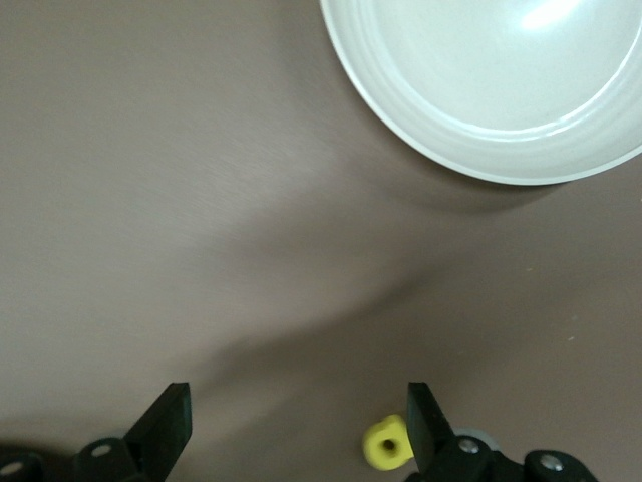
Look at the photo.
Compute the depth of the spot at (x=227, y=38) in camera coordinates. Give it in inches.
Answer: The depth is 7.6 inches.
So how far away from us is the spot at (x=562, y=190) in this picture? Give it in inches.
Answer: I'd say 8.2 inches.
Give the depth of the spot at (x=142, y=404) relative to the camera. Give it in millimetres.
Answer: 210 millimetres, roughly.
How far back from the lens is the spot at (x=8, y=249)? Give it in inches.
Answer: Estimated at 7.8 inches.
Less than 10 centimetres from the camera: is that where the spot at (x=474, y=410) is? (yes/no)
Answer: No
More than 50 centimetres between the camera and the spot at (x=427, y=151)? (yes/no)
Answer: No
